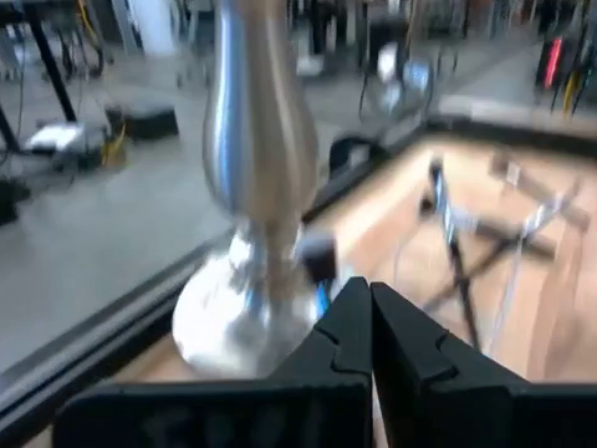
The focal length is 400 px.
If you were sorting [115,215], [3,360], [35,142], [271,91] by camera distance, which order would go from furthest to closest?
[35,142] > [115,215] > [3,360] > [271,91]

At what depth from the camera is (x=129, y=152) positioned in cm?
303.0

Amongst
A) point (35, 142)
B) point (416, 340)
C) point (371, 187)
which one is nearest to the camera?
point (416, 340)

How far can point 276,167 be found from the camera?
0.625 feet

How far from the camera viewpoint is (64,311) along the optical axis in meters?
1.610

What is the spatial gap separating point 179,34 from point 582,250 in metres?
5.329

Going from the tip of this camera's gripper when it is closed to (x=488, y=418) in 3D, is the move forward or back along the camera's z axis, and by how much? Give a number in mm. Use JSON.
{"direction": "back", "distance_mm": 67}

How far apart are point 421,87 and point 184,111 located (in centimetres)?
206.9

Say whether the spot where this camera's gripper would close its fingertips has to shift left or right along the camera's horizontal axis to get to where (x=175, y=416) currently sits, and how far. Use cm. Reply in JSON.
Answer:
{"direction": "left", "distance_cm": 3.2}

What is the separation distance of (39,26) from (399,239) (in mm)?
3191

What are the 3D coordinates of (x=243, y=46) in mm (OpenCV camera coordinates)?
(-22, -72, 166)

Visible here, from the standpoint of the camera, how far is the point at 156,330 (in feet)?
0.942

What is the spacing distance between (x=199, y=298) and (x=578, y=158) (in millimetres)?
497

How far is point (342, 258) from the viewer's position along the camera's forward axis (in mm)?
347

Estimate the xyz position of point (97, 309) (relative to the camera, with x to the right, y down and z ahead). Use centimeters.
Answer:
(-76.4, 32.7, 160.9)

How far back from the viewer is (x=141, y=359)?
279mm

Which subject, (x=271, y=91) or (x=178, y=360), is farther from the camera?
(x=178, y=360)

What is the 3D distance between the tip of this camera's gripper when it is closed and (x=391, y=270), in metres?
0.229

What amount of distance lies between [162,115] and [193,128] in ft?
0.867

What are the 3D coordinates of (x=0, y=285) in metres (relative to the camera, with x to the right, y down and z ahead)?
(-1.233, 0.257, 1.783)

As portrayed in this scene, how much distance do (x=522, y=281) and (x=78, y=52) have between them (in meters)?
4.234

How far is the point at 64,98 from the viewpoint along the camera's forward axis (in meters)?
3.118

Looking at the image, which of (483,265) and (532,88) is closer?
(483,265)

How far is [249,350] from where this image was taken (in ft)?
0.746

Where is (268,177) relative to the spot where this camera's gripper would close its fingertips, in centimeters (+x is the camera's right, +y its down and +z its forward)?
(-3.4, -4.2, 8.1)

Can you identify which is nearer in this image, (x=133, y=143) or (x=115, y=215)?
(x=115, y=215)

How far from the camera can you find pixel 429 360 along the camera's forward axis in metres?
0.063
